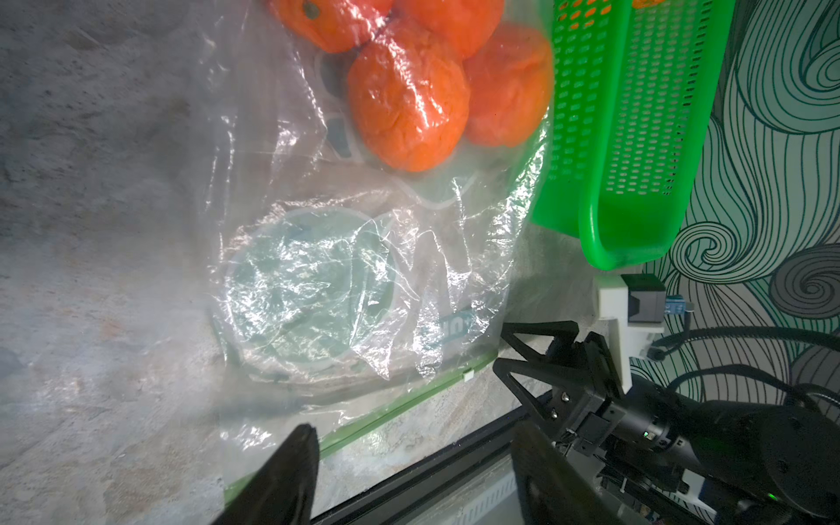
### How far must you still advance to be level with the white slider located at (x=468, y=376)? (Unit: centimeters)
16.7 centimeters

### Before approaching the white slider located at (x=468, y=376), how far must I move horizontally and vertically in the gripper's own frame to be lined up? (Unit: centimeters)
right: 5.7 centimeters / down: 14.9 centimeters

